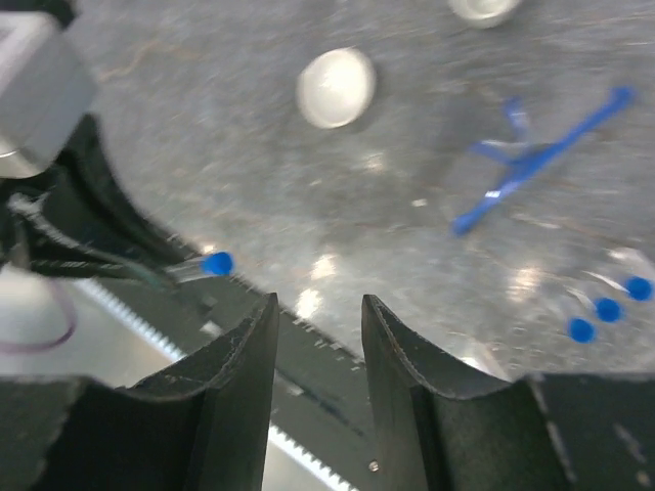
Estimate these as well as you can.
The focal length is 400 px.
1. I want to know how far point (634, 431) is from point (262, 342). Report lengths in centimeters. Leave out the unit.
8.6
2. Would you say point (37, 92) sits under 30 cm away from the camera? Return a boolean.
true
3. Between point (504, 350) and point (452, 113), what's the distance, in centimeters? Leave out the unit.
19.8
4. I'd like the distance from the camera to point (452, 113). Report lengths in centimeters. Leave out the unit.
32.7
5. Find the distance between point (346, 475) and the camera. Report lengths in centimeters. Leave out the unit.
38.0
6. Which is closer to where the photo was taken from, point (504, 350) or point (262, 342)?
point (262, 342)
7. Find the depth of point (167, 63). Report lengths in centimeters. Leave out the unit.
43.9
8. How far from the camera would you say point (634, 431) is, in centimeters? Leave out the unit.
3.2
